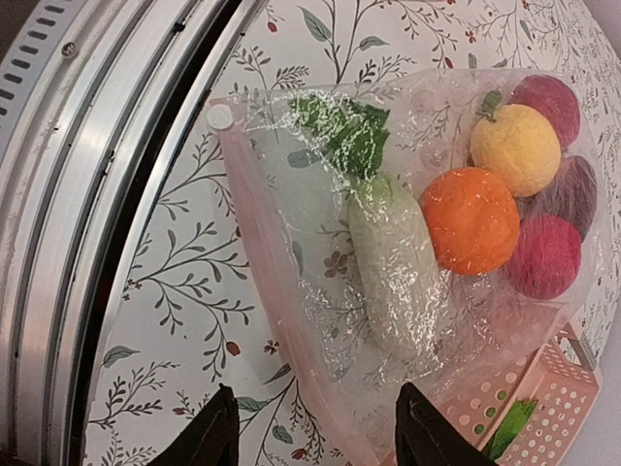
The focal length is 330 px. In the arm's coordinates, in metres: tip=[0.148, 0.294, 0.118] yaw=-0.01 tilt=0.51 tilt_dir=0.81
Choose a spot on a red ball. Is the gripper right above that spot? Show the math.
Red ball: at (544, 264)
Spot straight below the gripper: (248, 304)
Gap right in the picture: about 0.212 m
Gap up in the picture: about 0.013 m
Picture right, in the arm's axes = (cos(yaw), sin(yaw)) = (cos(-0.01), sin(-0.01)) = (1.000, -0.010)
Picture up, in the arm's axes = (-sin(yaw), cos(yaw)) = (0.010, 1.000)
Move = gap right * picture right + gap up * picture up = 0.212 * (1.000, -0.010) + 0.013 * (0.010, 1.000) = (0.212, 0.011) m
Target = tip + move = (0.148, 0.294) + (0.212, 0.011) = (0.360, 0.305) m
Distance to move = sqrt(0.212^2 + 0.011^2) = 0.212 m
Lined up (within 0.02 m)? 0.212 >= 0.02, so no
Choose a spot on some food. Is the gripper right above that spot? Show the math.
Food: at (469, 206)
Spot straight below the gripper: (248, 304)
Gap right in the picture: about 0.127 m
Gap up in the picture: about 0.058 m
Picture right, in the arm's axes = (cos(yaw), sin(yaw)) = (cos(-0.01), sin(-0.01)) = (1.000, -0.010)
Picture up, in the arm's axes = (-sin(yaw), cos(yaw)) = (0.010, 1.000)
Move = gap right * picture right + gap up * picture up = 0.127 * (1.000, -0.010) + 0.058 * (0.010, 1.000) = (0.128, 0.057) m
Target = tip + move = (0.148, 0.294) + (0.128, 0.057) = (0.276, 0.351) m
Distance to move = sqrt(0.128^2 + 0.057^2) = 0.140 m
Lined up (within 0.02 m)? 0.140 >= 0.02, so no
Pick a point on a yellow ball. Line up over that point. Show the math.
Yellow ball: at (516, 146)
Spot straight below the gripper: (248, 304)
Gap right in the picture: about 0.176 m
Gap up in the picture: about 0.101 m
Picture right, in the arm's axes = (cos(yaw), sin(yaw)) = (cos(-0.01), sin(-0.01)) = (1.000, -0.010)
Picture up, in the arm's axes = (-sin(yaw), cos(yaw)) = (0.010, 1.000)
Move = gap right * picture right + gap up * picture up = 0.176 * (1.000, -0.010) + 0.101 * (0.010, 1.000) = (0.177, 0.099) m
Target = tip + move = (0.148, 0.294) + (0.177, 0.099) = (0.325, 0.393) m
Distance to move = sqrt(0.177^2 + 0.099^2) = 0.203 m
Lined up before moving (within 0.02 m)? 0.203 >= 0.02, so no
